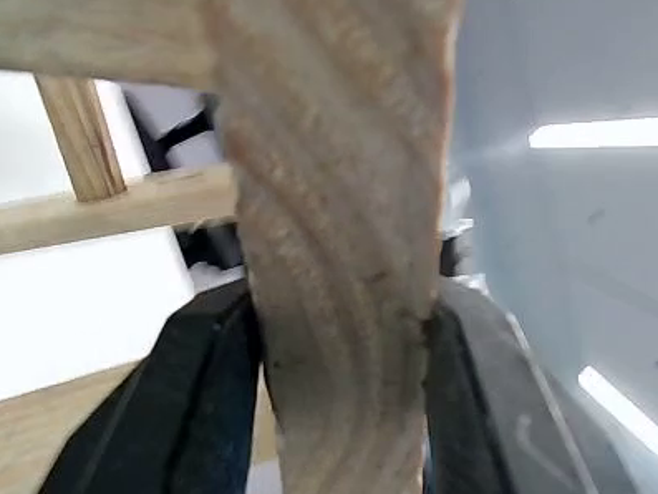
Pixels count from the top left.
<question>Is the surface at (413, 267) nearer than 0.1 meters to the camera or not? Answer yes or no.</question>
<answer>Yes</answer>
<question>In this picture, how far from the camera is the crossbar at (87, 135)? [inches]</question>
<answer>Somewhere near 9.1 inches.</answer>
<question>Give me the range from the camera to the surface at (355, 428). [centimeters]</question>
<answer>Approximately 8.9 centimeters.</answer>
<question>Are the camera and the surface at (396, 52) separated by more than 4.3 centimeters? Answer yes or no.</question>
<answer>Yes</answer>
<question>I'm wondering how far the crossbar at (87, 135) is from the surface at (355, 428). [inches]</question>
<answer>Estimated: 7.9 inches.</answer>
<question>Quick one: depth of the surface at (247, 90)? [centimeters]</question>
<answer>I'd say 6.8 centimeters.</answer>
